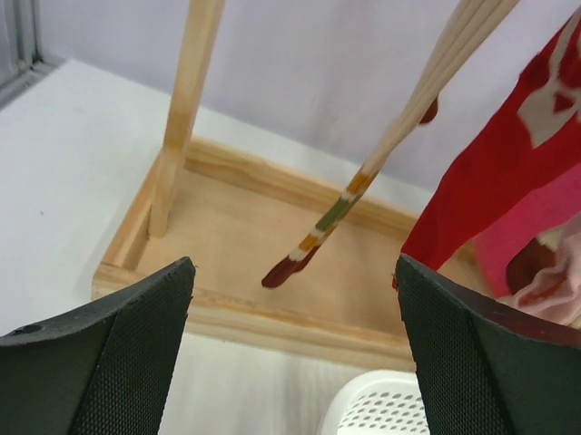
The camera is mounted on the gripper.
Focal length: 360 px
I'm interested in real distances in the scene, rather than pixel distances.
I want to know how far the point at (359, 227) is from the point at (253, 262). Approx. 194 mm
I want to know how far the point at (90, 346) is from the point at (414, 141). Approx. 677 mm
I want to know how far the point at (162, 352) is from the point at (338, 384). Approx. 274 mm
